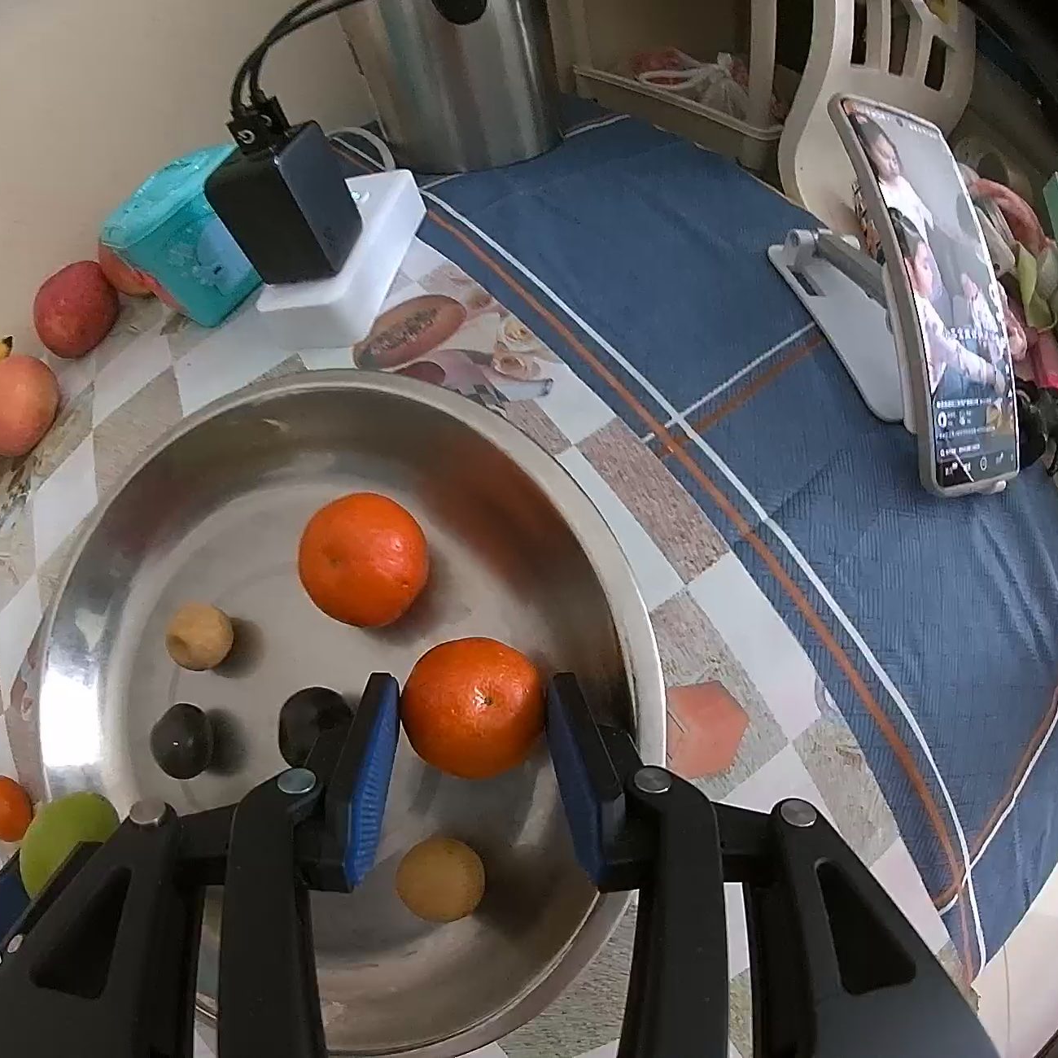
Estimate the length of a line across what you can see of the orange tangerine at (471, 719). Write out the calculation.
Real size: about 3.6 cm
Edge pixels: (468, 779), (477, 636)
Apparent size = sqrt((477 - 468)^2 + (779 - 636)^2) = 143 px
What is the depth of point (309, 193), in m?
0.147
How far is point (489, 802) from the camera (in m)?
0.137
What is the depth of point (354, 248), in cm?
18.8
